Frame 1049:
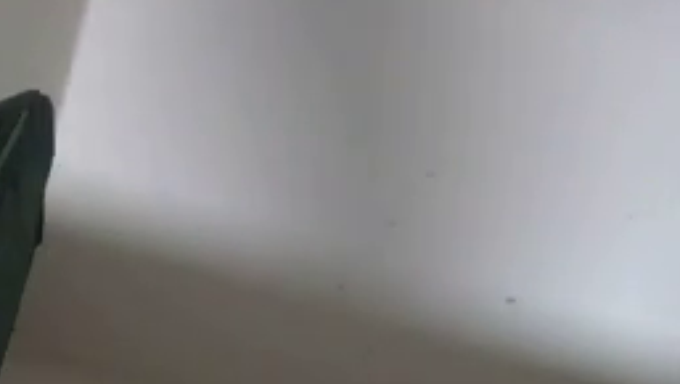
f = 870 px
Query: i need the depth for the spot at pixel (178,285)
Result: Around 0.40 m.
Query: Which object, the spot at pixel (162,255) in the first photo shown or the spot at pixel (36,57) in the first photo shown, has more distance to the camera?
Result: The spot at pixel (162,255) in the first photo shown.
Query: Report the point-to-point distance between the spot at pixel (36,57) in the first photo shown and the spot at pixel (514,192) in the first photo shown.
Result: Around 0.21 m.
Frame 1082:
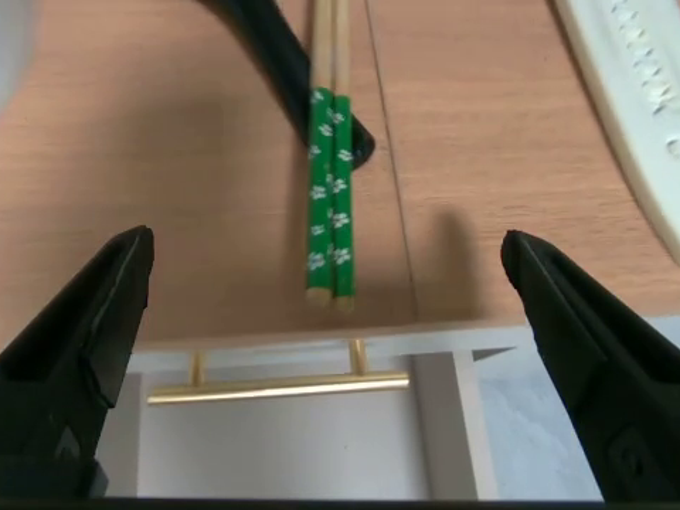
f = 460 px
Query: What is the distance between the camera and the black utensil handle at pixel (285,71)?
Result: Around 0.17 m.
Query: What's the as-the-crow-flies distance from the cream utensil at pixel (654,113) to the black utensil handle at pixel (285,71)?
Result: Around 0.14 m.
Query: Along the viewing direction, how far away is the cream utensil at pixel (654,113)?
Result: Around 0.18 m.
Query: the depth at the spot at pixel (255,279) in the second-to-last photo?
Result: Around 0.39 m.
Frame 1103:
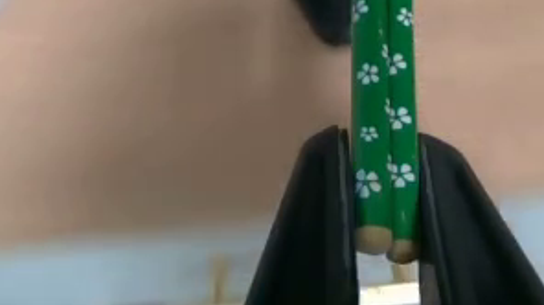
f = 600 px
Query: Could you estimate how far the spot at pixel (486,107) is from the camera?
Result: Around 0.20 m.
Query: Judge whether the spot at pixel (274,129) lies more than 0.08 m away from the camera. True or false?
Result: True.
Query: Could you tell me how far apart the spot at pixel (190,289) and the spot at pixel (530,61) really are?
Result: Around 0.21 m.
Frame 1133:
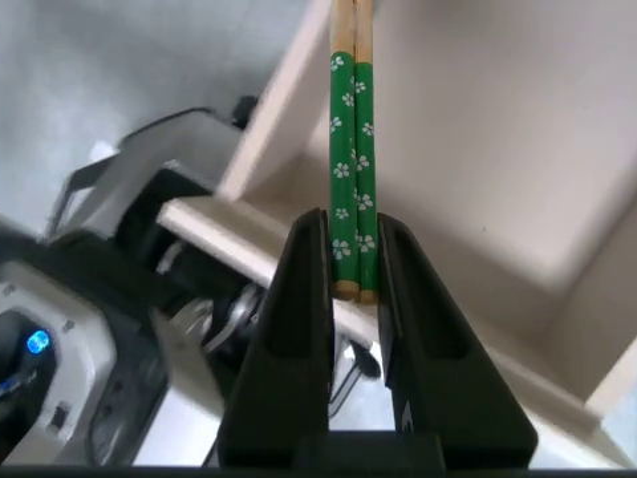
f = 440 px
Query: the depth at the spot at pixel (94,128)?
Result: Around 0.95 m.
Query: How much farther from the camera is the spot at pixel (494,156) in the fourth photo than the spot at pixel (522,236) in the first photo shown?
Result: 0.06 m.
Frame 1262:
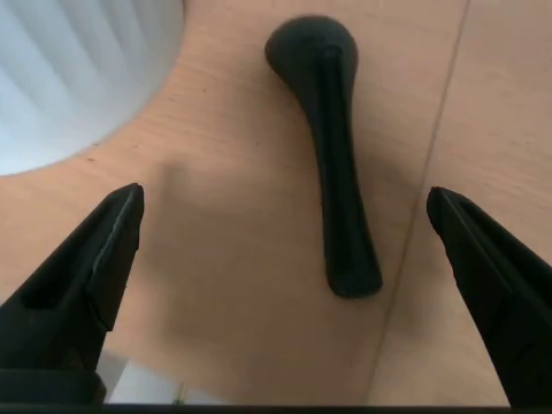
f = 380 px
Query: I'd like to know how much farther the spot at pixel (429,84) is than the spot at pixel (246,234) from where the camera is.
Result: Around 0.04 m.
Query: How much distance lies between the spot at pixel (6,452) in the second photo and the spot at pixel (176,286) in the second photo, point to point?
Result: Around 0.09 m.
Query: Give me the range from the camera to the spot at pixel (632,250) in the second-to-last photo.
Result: Around 0.37 m.
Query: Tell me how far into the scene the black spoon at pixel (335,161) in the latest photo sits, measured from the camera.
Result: Around 0.17 m.
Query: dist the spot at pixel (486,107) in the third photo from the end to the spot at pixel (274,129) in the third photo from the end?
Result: Around 0.07 m.
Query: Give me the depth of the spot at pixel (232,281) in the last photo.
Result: Around 0.15 m.
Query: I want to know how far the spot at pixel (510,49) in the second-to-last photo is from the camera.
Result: Around 0.42 m.
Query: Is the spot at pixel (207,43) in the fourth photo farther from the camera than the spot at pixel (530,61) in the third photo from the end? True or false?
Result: True.
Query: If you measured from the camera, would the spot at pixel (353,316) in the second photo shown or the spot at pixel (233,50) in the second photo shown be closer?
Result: The spot at pixel (353,316) in the second photo shown.
